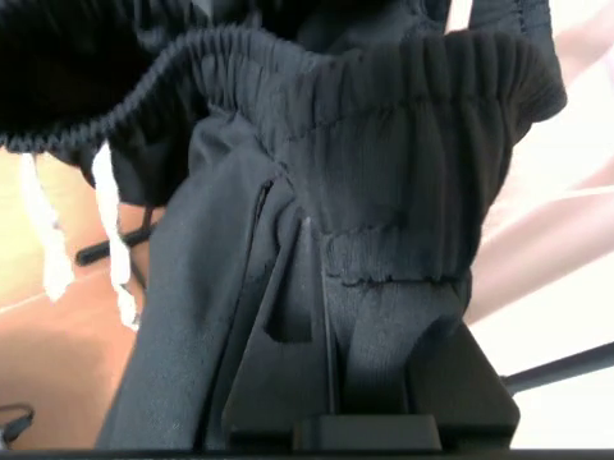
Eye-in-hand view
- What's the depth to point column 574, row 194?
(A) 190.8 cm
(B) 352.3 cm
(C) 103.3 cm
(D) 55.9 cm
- D
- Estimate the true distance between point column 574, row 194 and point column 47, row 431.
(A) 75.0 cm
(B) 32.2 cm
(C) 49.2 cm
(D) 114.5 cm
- D
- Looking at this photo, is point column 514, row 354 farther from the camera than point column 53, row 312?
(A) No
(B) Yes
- A
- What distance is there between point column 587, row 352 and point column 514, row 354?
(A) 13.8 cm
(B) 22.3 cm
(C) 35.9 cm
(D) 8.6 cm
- A
